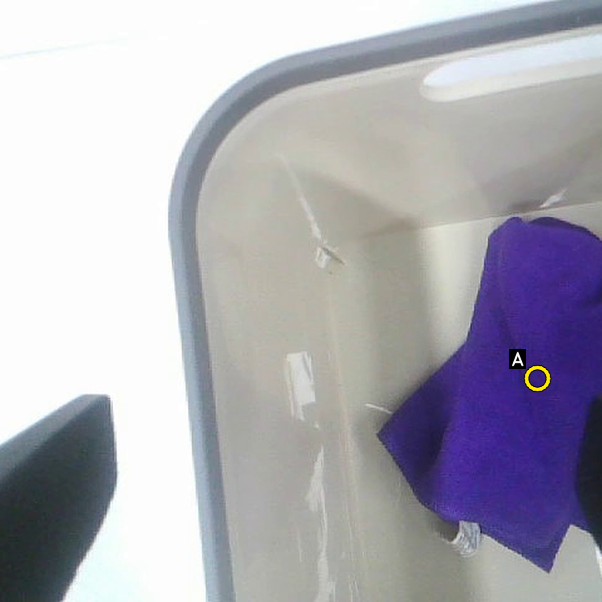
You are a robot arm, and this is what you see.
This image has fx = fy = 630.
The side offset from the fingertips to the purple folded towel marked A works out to 10.2 centimeters right.
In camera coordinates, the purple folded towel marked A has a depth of 32.7 centimeters.
